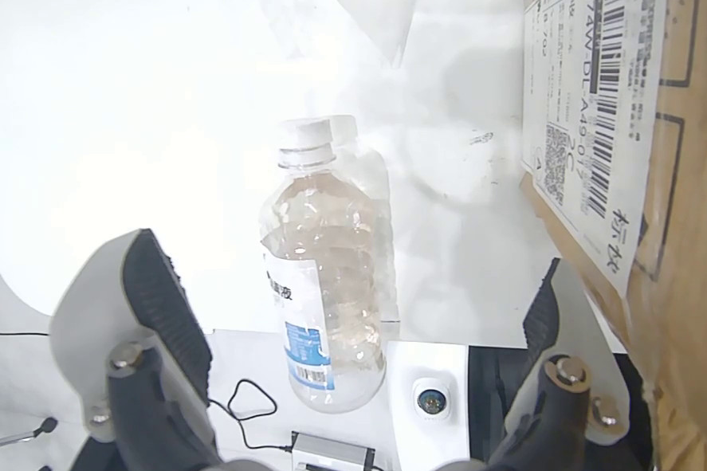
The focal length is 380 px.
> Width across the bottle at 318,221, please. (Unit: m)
Maybe 0.065 meters.
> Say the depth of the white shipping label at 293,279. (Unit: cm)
Its depth is about 20.6 centimeters.
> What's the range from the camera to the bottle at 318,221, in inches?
Roughly 8.6 inches.
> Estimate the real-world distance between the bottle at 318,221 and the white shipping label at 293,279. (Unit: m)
approx 0.036 meters
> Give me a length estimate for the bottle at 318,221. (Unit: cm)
17.6 centimeters, roughly.
